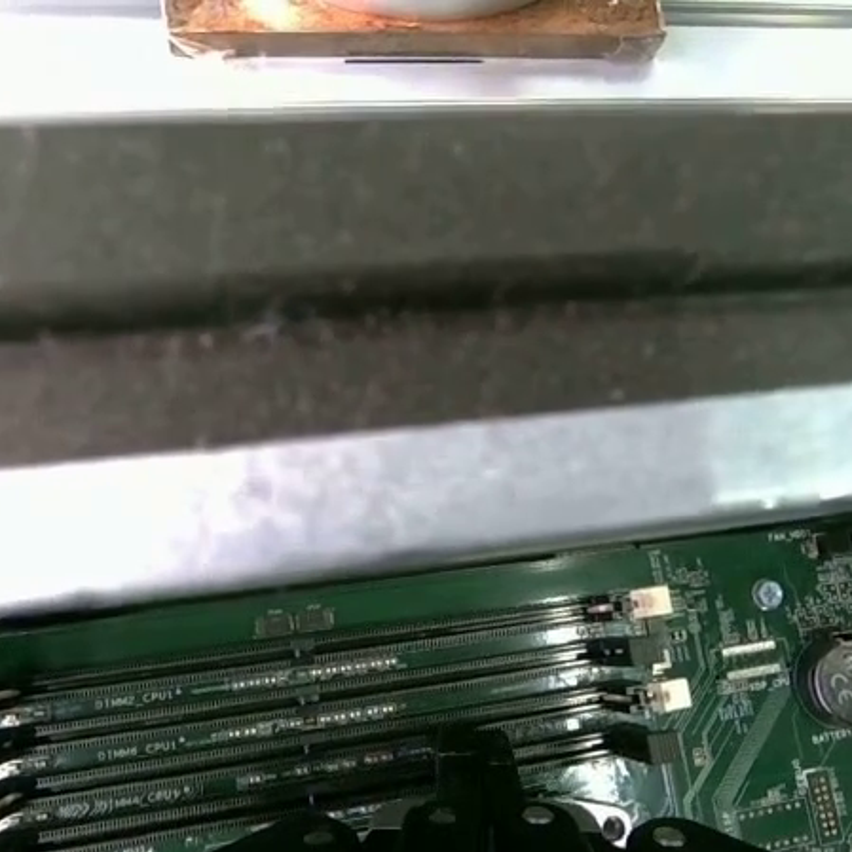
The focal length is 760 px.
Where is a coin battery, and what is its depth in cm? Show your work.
Location: (843, 672)
Opposite edges: (842, 634), (842, 727)
Apparent span = 727 − 634 = 93 px
Actual span ≈ 2.2 cm
Depth = focal length × actual span ÷ apparent span = 760 × 2.2 ÷ 93 = 18.0 cm
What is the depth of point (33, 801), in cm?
15.1
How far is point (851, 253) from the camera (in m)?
0.033
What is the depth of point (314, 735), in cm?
16.5
